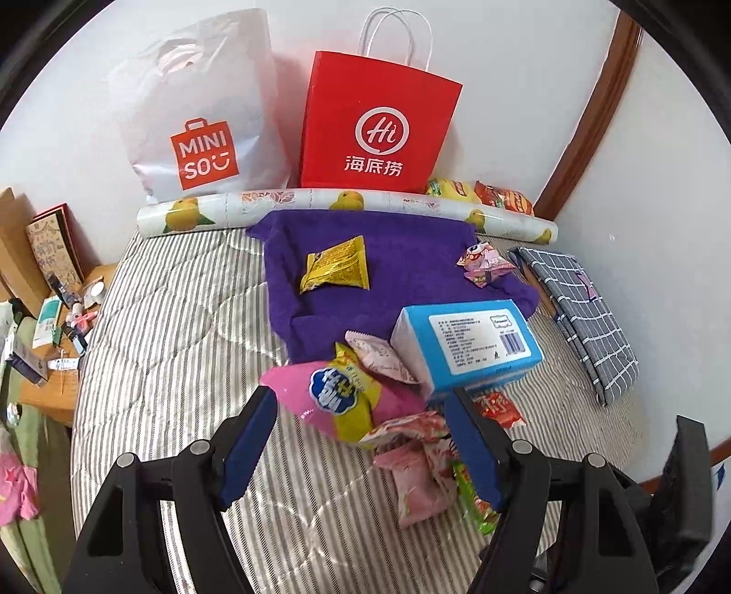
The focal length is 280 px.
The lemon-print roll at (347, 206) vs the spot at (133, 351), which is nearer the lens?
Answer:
spot at (133, 351)
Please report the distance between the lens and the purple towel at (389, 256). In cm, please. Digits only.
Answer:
40.4
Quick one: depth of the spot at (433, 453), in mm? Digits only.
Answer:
219
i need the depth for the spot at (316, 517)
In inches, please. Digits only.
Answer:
7.3
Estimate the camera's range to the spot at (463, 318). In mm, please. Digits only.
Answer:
275
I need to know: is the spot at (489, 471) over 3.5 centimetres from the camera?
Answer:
Yes.
